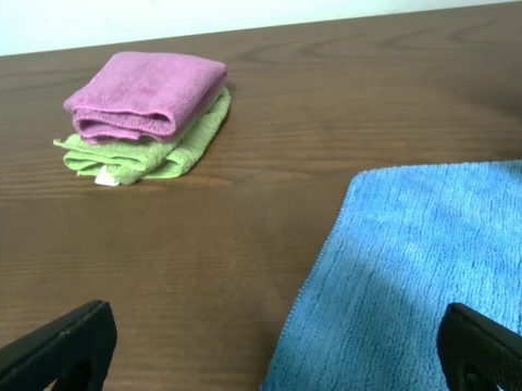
Input: i'm wondering: would 10 centimetres forward leave the fingertips short of the lime-green cloth at column 148, row 159? (Y/N)
Output: Y
Input: Does the lime-green cloth at column 148, row 159 need to move down or up in the image so that it reaches the blue cloth at column 486, row 235?
Output: Down
Input: Left or right: which way does the blue cloth at column 486, row 235 travel to reach the lime-green cloth at column 148, row 159 in this shot?
Output: Left
Input: Does pushing the gripper 20 centimetres ahead make its fingertips undershoot the blue cloth at column 486, row 235? (Y/N)
Output: N
